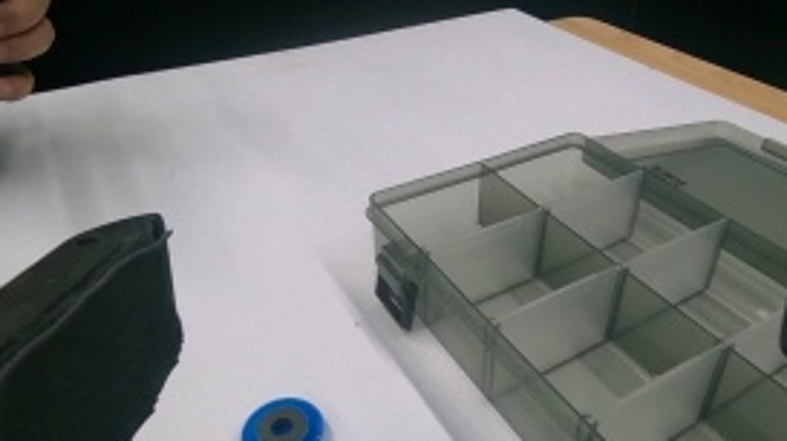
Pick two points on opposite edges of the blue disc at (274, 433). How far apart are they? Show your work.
True size ≈ 2.8 cm
Endpoints: (243, 433), (321, 433)
Size in pixels = 321 − 243 = 78 px
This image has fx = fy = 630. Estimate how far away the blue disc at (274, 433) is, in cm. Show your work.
Distance from the camera = focal length × true size / size in pixels = 630 × 2.8 / 78 = 22.6 cm
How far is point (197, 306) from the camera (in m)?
0.288
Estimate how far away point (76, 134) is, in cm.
43.1
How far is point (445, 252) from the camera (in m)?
0.261
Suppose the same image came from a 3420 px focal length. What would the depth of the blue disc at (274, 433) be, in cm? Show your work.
Distance from the camera = focal length × true size / size in pixels = 3420 × 2.8 / 78 = 122.8 cm
